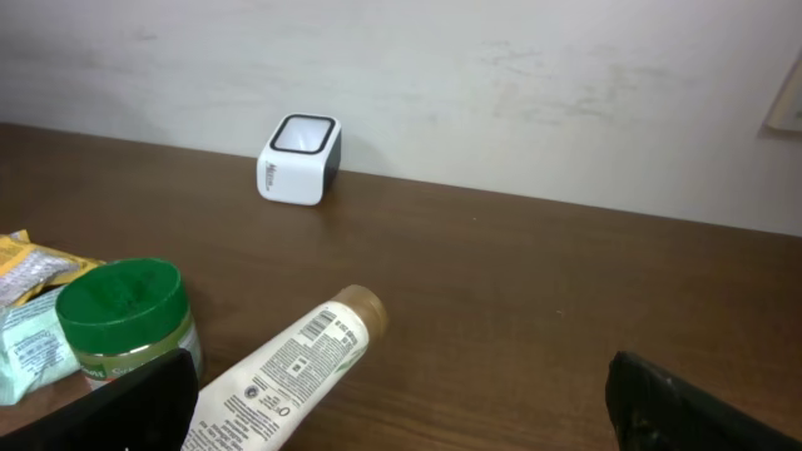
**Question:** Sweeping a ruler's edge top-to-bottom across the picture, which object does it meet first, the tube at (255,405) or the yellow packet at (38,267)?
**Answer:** the yellow packet

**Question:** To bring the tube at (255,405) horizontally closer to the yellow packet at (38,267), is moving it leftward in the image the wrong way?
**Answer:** no

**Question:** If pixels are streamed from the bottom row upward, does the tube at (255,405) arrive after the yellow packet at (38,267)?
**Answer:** no

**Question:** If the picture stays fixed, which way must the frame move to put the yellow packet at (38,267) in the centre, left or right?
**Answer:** left

